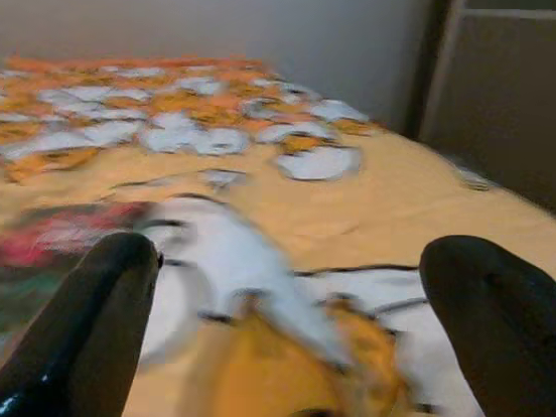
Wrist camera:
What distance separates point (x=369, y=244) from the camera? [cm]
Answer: about 39.8 centimetres
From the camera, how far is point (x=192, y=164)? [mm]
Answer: about 559 millimetres
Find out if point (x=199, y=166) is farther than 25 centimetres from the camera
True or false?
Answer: true
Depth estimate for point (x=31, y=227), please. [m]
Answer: about 0.370 metres
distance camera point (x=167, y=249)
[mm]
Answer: about 308 millimetres
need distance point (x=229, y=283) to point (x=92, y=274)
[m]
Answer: about 0.199 metres
